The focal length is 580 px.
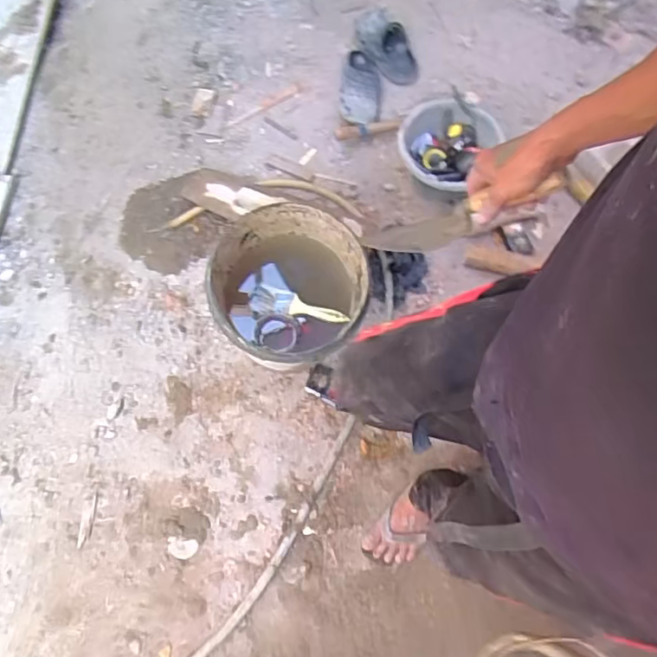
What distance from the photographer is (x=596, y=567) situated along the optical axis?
1.375 feet

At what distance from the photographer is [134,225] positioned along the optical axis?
4.765 feet

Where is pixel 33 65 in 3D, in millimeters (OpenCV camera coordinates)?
(-880, -784, 1597)

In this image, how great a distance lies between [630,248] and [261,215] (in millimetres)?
889

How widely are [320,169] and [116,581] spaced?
3.586ft

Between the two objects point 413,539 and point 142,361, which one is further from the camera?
point 142,361

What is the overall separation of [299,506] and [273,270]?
52.5 cm

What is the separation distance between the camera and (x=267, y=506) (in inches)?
50.63

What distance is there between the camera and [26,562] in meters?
1.224

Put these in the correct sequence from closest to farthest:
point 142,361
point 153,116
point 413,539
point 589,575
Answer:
point 589,575 → point 413,539 → point 142,361 → point 153,116

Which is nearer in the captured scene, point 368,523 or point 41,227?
point 368,523

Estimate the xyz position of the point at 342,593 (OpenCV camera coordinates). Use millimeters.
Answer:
(23, 541, 1240)

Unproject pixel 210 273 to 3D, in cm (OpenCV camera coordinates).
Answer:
(-22.3, -10.6, 105.8)

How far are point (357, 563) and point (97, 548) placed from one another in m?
0.555

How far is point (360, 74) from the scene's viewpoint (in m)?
1.517

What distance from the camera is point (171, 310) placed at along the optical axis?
4.594ft

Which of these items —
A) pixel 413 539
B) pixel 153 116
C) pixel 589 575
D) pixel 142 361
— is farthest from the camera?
pixel 153 116

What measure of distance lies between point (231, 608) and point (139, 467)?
0.353 metres

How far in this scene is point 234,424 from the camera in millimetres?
1325

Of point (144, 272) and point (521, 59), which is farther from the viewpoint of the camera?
point (521, 59)

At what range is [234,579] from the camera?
1.240 metres

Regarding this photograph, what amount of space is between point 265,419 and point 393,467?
0.998 ft

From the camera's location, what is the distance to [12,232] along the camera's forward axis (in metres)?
1.438
